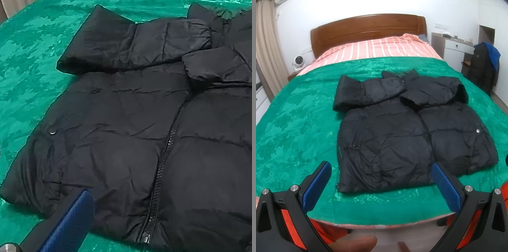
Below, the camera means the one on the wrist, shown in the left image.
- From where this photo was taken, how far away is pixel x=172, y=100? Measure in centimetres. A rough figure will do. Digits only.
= 36
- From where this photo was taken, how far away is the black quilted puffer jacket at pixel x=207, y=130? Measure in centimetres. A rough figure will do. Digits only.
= 29
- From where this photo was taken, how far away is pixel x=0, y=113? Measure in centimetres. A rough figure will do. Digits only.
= 58
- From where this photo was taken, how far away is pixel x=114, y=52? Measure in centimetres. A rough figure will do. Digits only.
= 51
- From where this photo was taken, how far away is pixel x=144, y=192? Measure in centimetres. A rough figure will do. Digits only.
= 27
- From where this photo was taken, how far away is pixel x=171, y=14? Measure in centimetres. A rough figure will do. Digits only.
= 74
